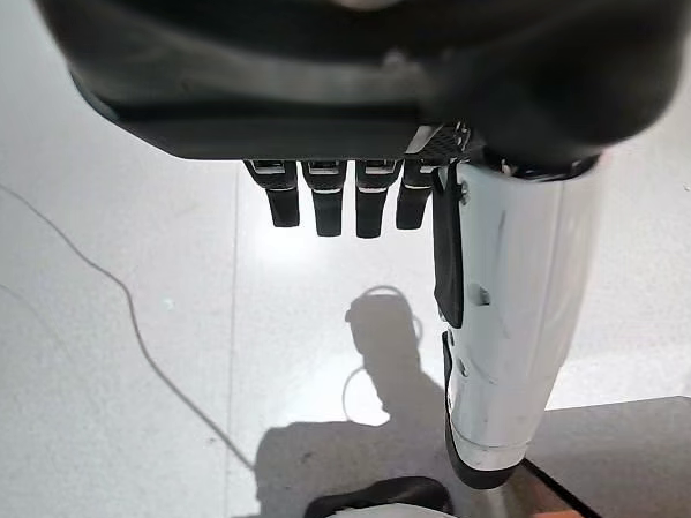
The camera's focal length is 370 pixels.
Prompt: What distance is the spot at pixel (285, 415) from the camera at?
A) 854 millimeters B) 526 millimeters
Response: B)

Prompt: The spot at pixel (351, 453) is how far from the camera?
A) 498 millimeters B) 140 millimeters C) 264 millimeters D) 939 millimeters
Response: A)

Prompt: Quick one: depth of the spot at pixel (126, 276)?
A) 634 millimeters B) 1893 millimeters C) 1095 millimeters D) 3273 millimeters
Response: A)

